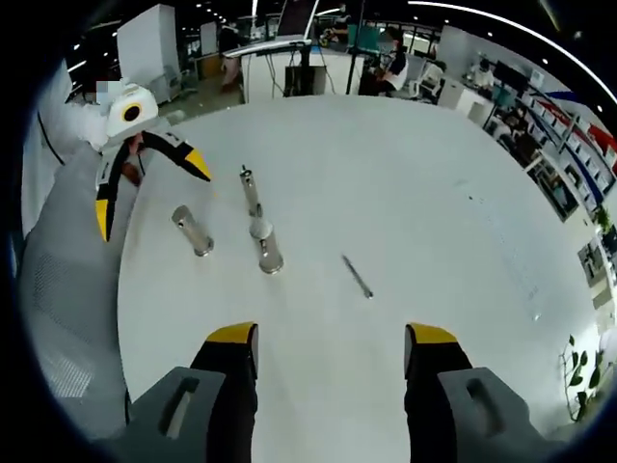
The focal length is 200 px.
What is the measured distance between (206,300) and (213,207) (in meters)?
0.13

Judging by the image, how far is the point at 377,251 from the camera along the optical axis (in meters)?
0.23

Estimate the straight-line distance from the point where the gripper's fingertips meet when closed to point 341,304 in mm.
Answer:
66

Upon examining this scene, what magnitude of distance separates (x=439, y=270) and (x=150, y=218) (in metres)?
0.40

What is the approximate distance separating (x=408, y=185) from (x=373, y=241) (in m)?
0.13

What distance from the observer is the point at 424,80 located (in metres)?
2.15

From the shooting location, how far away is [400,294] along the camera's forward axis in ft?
0.65

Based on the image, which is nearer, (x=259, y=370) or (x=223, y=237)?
(x=259, y=370)

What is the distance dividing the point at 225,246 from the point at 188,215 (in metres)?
0.06

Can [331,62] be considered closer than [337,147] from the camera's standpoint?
No

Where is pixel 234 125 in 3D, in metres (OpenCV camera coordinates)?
(-0.192, -0.247, 0.382)

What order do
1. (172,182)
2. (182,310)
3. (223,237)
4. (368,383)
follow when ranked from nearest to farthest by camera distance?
(368,383)
(182,310)
(223,237)
(172,182)

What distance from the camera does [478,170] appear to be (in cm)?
37.0

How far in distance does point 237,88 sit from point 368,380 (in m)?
3.78

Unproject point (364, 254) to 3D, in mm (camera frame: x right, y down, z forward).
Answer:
(49, 20, 223)

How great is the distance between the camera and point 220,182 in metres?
0.27

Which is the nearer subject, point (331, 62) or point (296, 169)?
point (296, 169)

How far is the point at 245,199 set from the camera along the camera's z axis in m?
0.26

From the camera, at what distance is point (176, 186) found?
26.7 cm

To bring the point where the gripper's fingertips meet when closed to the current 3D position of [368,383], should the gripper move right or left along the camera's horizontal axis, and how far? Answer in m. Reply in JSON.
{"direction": "right", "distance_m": 0.040}

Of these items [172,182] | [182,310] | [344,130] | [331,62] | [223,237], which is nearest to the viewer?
[182,310]

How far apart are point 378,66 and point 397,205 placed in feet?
7.49

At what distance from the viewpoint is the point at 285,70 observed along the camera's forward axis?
152.1 cm

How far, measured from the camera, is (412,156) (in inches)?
13.77

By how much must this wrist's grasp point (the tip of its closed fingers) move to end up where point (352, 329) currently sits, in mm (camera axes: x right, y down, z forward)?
(26, 25, 51)

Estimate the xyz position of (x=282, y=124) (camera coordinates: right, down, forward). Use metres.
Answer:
(-0.079, -0.235, 0.383)

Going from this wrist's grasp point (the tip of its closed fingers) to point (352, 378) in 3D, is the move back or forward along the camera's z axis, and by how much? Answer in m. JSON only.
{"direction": "forward", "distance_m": 0.024}
